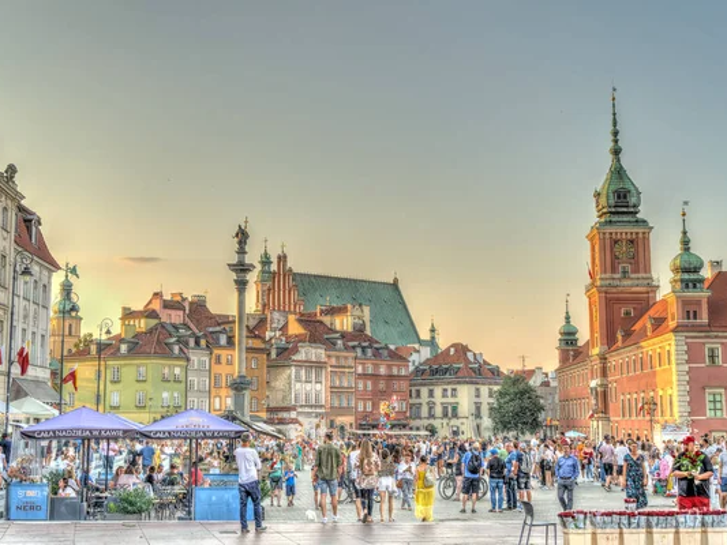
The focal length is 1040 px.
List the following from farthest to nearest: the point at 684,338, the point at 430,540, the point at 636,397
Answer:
the point at 636,397, the point at 684,338, the point at 430,540

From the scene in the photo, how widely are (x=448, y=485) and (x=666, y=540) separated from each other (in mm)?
18525

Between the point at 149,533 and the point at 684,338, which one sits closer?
the point at 149,533

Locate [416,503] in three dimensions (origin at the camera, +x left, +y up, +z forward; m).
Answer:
(-1.10, -4.77, 21.41)

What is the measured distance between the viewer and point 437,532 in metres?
18.9

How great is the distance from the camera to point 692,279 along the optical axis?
67.6 m

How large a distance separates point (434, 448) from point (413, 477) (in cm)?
1779

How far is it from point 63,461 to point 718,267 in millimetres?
59690

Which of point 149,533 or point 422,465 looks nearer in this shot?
point 149,533

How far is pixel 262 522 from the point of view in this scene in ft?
65.5

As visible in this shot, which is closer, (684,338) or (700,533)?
(700,533)

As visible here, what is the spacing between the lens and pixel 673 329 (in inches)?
2633

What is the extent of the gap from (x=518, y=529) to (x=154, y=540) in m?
6.76

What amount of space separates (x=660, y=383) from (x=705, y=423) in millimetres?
5875

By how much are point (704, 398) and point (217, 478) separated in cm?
4997

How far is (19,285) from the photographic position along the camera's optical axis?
5050cm

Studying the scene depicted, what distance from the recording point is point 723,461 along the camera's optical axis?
73.6ft

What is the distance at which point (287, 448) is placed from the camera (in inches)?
2254

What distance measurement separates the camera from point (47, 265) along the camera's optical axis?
184 feet

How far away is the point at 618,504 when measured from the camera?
27339mm

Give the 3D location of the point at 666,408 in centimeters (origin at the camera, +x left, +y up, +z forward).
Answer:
(-2014, -903, 6925)

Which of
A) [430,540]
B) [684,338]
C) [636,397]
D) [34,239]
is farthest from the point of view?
[636,397]

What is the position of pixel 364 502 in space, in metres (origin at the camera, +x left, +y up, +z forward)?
(-0.03, -4.60, 20.75)
